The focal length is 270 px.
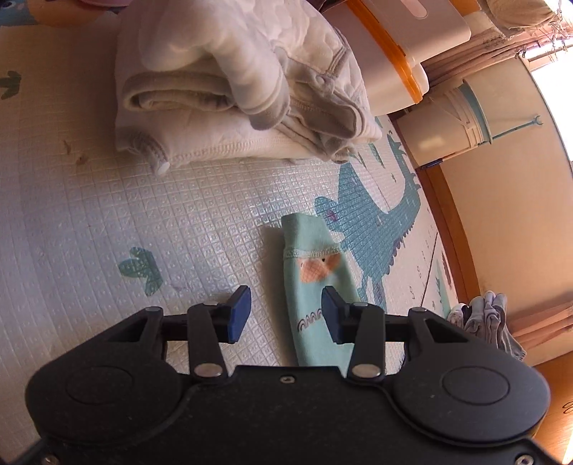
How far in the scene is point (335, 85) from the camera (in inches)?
7.28

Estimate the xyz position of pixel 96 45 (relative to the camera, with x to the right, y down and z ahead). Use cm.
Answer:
(-14.8, -14.3, 12.6)

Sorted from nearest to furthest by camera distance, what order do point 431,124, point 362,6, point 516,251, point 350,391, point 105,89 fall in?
point 350,391
point 105,89
point 362,6
point 431,124
point 516,251

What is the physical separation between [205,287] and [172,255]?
1.10 inches

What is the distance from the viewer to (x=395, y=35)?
0.303m

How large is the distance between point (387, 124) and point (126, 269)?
0.958 metres

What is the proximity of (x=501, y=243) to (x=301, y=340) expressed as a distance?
5.704ft

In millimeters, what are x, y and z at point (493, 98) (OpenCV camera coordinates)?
(1246, -807, 1107)

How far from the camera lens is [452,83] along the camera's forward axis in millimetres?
1094

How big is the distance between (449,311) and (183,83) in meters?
0.925

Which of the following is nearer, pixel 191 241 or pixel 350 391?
pixel 350 391

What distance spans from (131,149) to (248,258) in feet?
0.351

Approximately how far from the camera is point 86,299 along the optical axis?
3.84 inches

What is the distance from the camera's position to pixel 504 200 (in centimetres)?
122.8

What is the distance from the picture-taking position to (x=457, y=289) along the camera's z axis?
4.189ft

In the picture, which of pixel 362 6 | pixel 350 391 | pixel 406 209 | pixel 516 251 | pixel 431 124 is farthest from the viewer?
pixel 516 251

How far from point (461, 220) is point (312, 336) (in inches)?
64.55

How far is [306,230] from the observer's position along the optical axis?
22.0 centimetres

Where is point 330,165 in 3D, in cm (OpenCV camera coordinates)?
(5.6, -8.7, 34.4)

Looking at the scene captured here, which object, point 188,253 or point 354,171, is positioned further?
point 354,171

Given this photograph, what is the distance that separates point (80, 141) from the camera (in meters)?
0.113

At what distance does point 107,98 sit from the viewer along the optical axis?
5.17 inches
